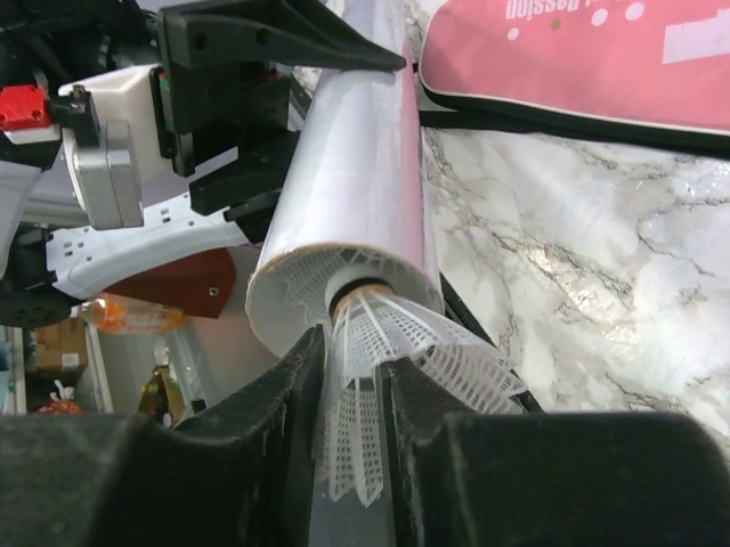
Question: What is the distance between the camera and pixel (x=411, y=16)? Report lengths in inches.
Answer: 19.4 inches

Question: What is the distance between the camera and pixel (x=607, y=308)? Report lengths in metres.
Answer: 0.338 metres

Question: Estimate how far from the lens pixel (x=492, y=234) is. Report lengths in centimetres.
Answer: 41.2 centimetres

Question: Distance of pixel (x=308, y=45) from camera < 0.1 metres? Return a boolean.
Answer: false

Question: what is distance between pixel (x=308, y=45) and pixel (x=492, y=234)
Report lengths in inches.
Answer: 9.7 inches

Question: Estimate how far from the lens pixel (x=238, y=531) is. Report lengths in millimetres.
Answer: 61 millimetres

